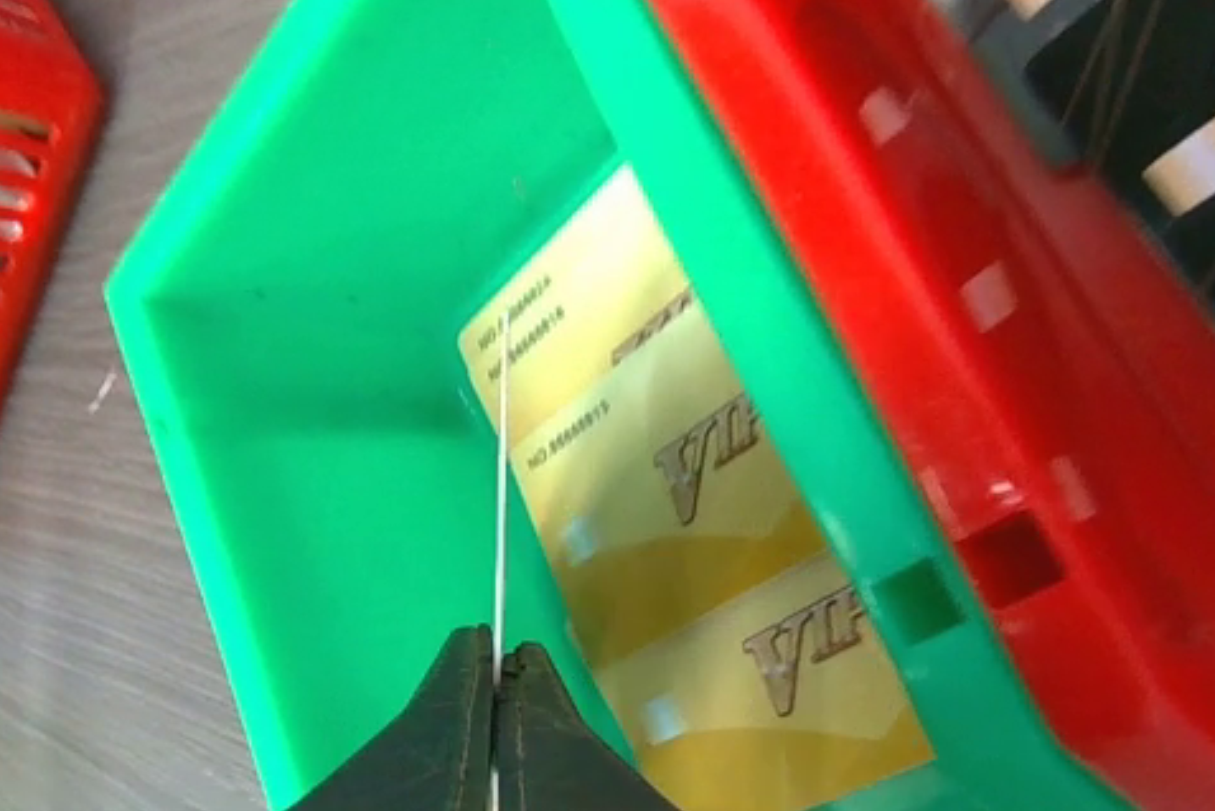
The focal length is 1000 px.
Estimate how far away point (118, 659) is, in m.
0.370
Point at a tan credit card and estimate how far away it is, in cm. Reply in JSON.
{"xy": [761, 713], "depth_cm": 18.6}
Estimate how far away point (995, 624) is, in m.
0.092
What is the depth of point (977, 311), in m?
0.100
